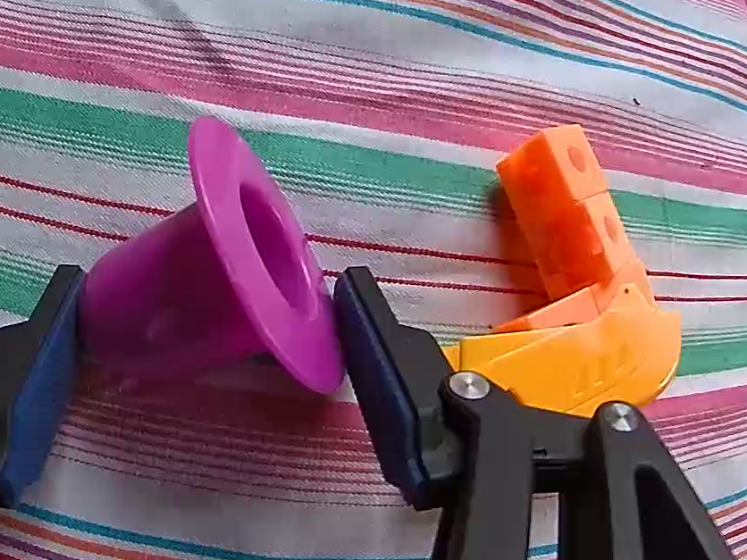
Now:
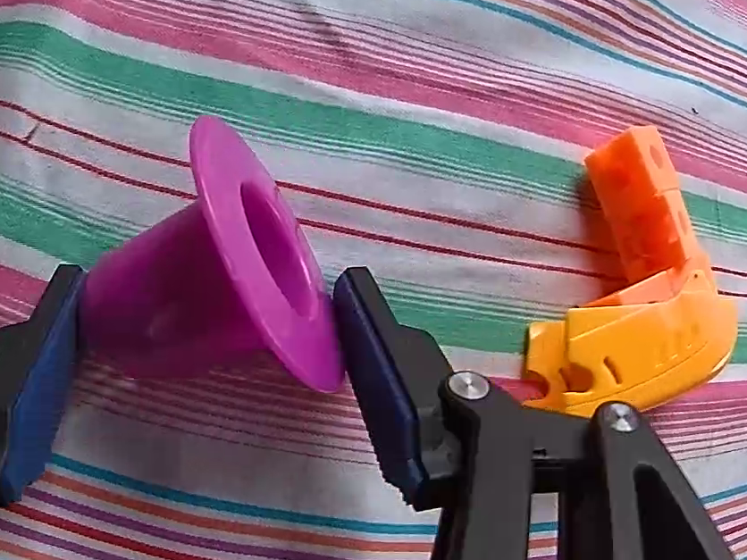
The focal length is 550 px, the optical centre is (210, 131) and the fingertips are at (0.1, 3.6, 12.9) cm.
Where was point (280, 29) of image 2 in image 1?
[158, 50]
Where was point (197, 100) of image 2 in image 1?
[72, 128]
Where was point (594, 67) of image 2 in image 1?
[515, 63]
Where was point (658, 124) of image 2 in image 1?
[589, 120]
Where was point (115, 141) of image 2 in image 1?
out of view
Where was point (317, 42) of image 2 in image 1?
[196, 60]
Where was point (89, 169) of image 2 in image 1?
out of view
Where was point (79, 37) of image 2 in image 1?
out of view
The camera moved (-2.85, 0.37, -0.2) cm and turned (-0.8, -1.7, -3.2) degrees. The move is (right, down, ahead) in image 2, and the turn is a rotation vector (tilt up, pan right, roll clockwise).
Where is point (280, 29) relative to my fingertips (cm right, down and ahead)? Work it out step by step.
In image 1: (158, 50)
Lens distortion: small
Corrected for the turn = (158, 50) rotated by (0.8, 1.7, 3.2) degrees = (179, 40)
Parallax in x = 179 - 280 = -101 px
Pixels from centre = 179 - 210 = -31 px
Depth = (focal length · move right - pixels from centre · move ahead) / parallax = (550 · (-2.85) - (-31) · (-0.2)) / (-101) = (-1567.5 - 6.2) / (-101) = -1573.7 / (-101) = 15.6 cm
Right of the camera = (x - centre x) · depth / focal length = (280 - 210) · 15.6 / 550 = 2.0 cm
Down from the camera = (y - centre y) · depth / focal length = (29 - 131) · 15.6 / 550 = -2.9 cm
From the fingertips = (right, down, depth) - fingertips = (2.0, -2.9, 15.6) - (0.1, 3.6, 12.9) = (1.9, -6.5, 2.7) cm
Would closing now pinch that exact spot? no
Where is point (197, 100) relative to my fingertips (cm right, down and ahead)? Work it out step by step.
In image 1: (72, 128)
Lens distortion: small
Corrected for the turn = (72, 128) rotated by (0.8, 1.7, 3.2) degrees = (90, 113)
Parallax in x = 90 - 197 = -107 px
Pixels from centre = 90 - 210 = -120 px
Depth = (focal length · move right - pixels from centre · move ahead) / parallax = (550 · (-2.85) - (-120) · (-0.2)) / (-107) = (-1567.5 - 24) / (-107) = -1591.5 / (-107) = 14.9 cm
Right of the camera = (x - centre x) · depth / focal length = (197 - 210) · 14.9 / 550 = -0.4 cm
Down from the camera = (y - centre y) · depth / focal length = (100 - 131) · 14.9 / 550 = -0.8 cm
From the fingertips = (right, down, depth) - fingertips = (-0.4, -0.8, 14.9) - (0.1, 3.6, 12.9) = (-0.5, -4.4, 2.0) cm
Would closing now pinch that exact spot? no
